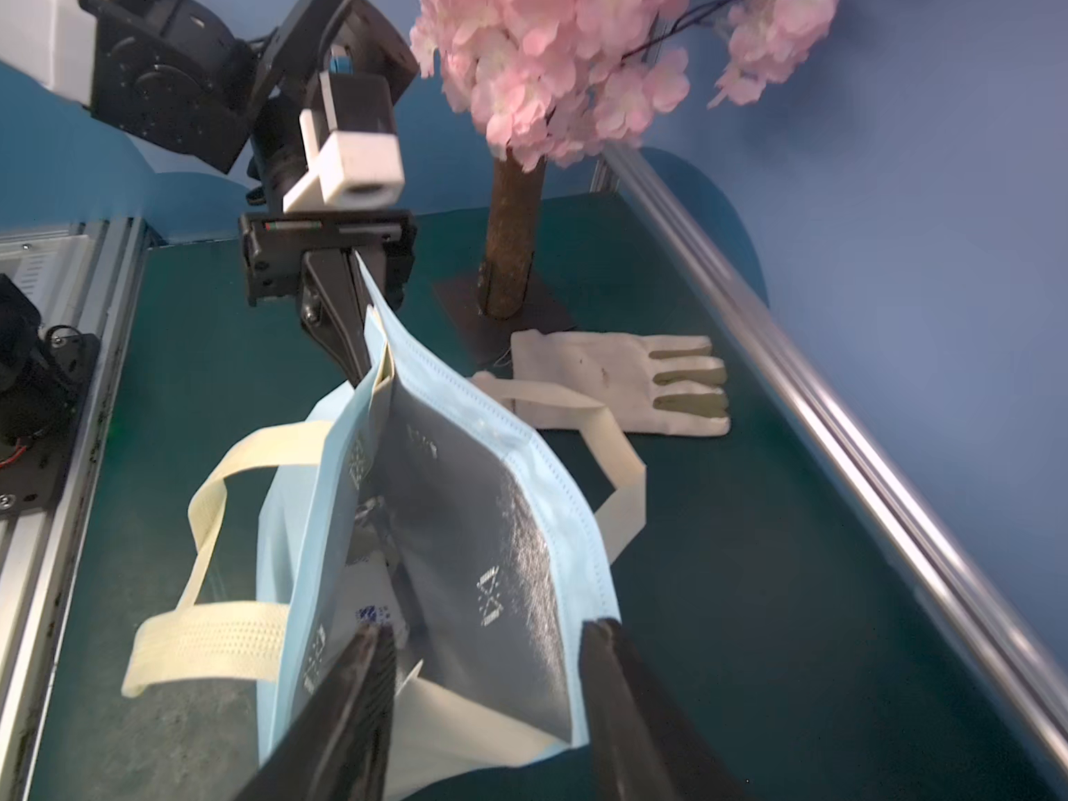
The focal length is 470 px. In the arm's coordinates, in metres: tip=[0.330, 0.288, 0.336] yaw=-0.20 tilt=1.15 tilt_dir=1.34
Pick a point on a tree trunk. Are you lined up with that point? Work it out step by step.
Tree trunk: at (516, 190)
Going straight down, the gripper lands at: (442, 760)
Gap right in the image ≈ 0.044 m
Gap up in the image ≈ 0.413 m
Image right, in the arm's axes = (cos(yaw), sin(yaw)) = (cos(-0.20), sin(-0.20)) = (0.980, -0.199)
Image up, in the arm's axes = (-sin(yaw), cos(yaw)) = (0.199, 0.980)
Move = gap right × image right + gap up × image up = 0.044 × (0.980, -0.199) + 0.413 × (0.199, 0.980) = (0.125, 0.396) m
New position = tip + move = (0.330, 0.288) + (0.125, 0.396) = (0.455, 0.684) m
Distance to move = √(0.125² + 0.396²) = 0.415 m
Lined up (within 0.02 m)? 0.415 ≥ 0.02, so no
